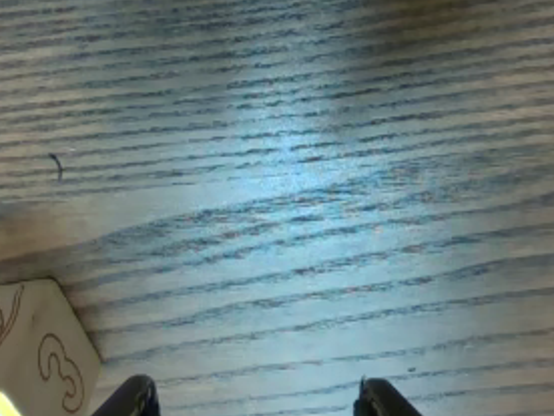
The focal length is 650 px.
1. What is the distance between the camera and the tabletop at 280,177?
12.4 cm.
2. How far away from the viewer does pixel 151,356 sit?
15.5 cm.
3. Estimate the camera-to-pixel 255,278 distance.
14.0 cm.
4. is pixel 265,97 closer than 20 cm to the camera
Yes.
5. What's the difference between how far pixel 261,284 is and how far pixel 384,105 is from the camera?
2.6 cm.
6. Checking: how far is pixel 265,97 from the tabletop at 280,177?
1.7 cm.
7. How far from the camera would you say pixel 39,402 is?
12.9 cm.
